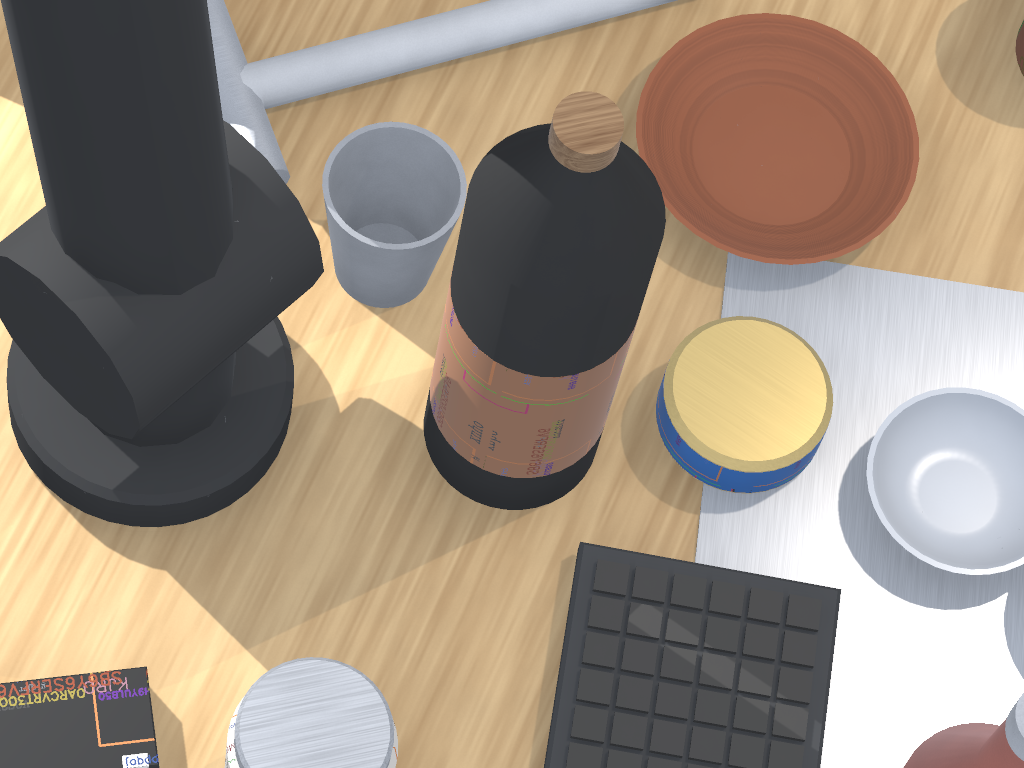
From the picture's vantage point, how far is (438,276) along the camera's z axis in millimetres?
1709

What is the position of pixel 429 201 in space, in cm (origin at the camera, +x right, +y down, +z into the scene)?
(-4.1, -9.1, 168.1)

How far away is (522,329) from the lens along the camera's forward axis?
1480mm

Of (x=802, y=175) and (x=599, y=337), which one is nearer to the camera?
(x=599, y=337)

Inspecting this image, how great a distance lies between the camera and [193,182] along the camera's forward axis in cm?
142.6

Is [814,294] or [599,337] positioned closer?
[599,337]

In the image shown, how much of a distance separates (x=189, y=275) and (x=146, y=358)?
0.041m

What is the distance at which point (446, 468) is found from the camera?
1.650 metres

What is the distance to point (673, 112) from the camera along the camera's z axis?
5.733 feet

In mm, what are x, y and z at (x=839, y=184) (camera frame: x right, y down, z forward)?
(170, -104, 1749)

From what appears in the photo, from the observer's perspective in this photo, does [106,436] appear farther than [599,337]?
Yes

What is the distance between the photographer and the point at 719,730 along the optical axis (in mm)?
1604

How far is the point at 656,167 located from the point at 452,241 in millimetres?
111

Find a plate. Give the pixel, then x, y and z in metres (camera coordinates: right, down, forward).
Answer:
[778,138], at (0.139, -0.128, 1.757)

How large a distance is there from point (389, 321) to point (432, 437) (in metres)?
0.078

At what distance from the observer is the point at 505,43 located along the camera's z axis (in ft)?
5.763

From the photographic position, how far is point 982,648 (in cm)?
165.1

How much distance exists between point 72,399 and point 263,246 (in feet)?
0.405

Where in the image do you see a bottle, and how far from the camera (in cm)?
(542, 306), 145.6 cm
